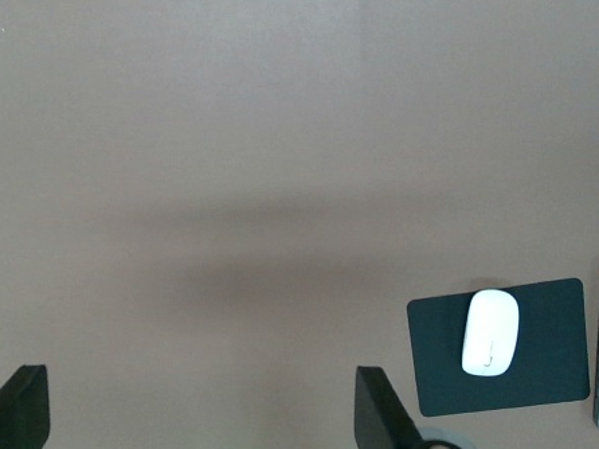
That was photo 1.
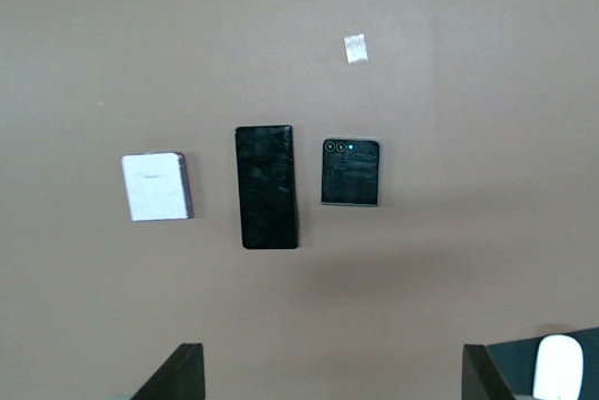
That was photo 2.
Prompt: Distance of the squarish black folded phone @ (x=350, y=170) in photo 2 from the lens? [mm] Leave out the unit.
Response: 550

